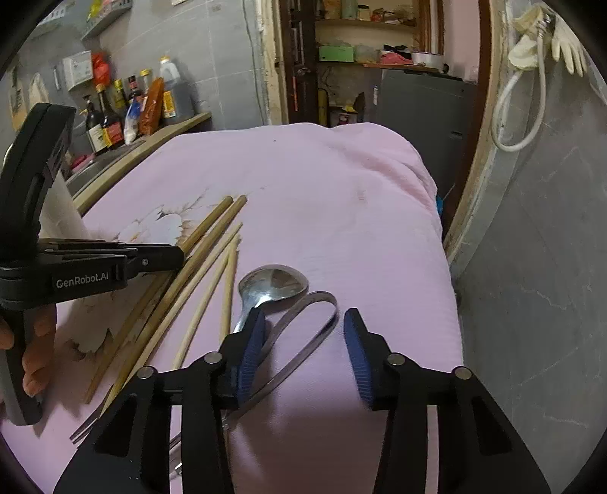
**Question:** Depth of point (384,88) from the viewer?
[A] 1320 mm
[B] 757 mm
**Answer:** [B]

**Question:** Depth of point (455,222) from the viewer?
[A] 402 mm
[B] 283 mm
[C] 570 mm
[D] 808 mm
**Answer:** [D]

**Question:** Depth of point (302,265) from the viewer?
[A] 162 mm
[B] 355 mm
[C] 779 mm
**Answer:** [A]

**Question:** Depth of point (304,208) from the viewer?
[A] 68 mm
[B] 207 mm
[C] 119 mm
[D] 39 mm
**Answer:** [B]

